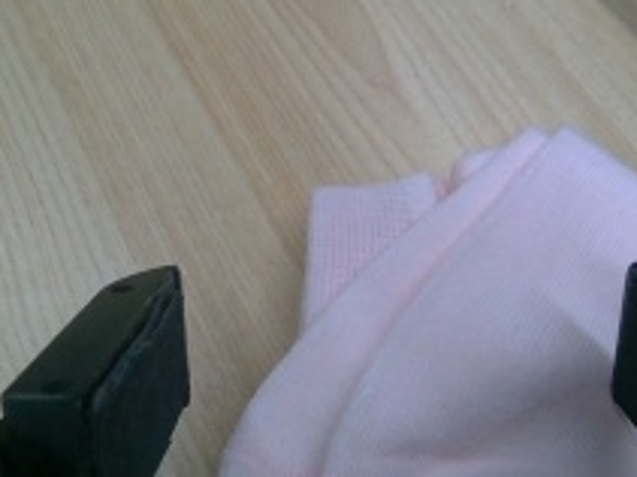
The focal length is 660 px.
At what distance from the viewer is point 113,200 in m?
0.14

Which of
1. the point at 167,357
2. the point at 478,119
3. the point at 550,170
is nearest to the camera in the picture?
the point at 167,357

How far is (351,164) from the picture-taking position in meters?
0.14

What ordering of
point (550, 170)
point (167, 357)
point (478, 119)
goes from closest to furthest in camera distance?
point (167, 357) → point (550, 170) → point (478, 119)

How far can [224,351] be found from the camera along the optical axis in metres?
0.12

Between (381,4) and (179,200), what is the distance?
6.9 centimetres

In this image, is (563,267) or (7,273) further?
(7,273)

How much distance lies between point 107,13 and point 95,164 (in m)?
0.04

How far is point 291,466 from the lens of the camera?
0.271ft

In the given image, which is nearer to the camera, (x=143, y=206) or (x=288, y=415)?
(x=288, y=415)

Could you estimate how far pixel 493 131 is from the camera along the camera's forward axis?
0.14m

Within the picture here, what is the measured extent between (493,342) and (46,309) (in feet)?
0.28

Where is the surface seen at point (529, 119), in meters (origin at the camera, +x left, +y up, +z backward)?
(-0.047, 0.026, -0.144)

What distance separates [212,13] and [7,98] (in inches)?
1.98

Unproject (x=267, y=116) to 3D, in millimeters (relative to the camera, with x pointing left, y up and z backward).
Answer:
(11, 27, -146)

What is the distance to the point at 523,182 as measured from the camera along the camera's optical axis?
0.394 feet

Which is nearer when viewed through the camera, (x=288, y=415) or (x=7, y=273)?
(x=288, y=415)

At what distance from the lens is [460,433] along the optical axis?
0.277 feet

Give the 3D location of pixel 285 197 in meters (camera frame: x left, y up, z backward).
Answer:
(0.007, 0.008, -0.137)

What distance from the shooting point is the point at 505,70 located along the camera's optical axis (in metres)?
0.15

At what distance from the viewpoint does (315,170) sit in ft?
0.46

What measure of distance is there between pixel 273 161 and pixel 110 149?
35 mm

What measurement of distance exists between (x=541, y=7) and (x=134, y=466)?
139 millimetres
